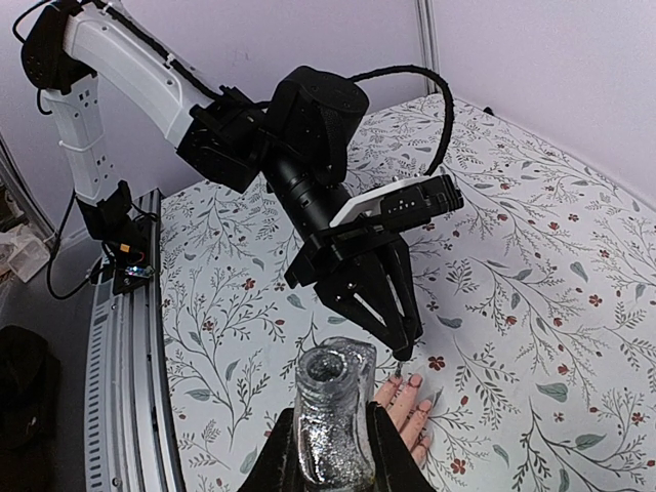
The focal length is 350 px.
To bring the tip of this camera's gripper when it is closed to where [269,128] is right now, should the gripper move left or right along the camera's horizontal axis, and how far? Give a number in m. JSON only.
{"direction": "left", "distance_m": 0.051}

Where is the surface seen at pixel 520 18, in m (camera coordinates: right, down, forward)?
(0.350, -0.413, 0.482)

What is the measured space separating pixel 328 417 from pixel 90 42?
35.8 cm

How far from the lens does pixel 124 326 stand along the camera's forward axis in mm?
433

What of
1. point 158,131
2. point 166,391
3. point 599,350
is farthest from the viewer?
point 158,131

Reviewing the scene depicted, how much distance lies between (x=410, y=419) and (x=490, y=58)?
691 millimetres

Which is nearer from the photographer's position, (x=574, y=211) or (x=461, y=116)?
(x=574, y=211)

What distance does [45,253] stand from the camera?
618mm

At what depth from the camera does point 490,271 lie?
377mm

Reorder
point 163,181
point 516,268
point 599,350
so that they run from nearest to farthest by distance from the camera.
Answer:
point 599,350, point 516,268, point 163,181

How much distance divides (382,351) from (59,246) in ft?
2.479

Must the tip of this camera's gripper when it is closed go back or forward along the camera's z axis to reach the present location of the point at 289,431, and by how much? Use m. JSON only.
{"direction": "back", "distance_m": 0.017}

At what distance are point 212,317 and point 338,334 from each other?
166 millimetres

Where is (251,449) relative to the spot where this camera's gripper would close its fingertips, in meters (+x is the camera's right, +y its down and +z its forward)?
(-0.075, 0.142, 0.192)

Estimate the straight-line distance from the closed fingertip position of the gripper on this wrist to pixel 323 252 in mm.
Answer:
167

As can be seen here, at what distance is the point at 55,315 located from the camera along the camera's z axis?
48.6 cm

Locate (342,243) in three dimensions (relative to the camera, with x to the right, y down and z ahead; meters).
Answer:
(0.010, 0.000, 0.252)

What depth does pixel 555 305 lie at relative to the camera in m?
0.320

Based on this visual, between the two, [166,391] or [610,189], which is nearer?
[166,391]

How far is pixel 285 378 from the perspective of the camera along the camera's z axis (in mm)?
337

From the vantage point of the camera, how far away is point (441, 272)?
393 mm

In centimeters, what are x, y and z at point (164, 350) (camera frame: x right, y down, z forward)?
(-20.8, 13.4, 39.4)

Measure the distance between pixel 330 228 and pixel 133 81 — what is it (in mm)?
226

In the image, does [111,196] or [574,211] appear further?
[111,196]

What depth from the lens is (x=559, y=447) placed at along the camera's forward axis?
8.65 inches

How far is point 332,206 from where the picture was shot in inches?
11.15

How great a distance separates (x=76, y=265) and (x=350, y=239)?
0.622 meters
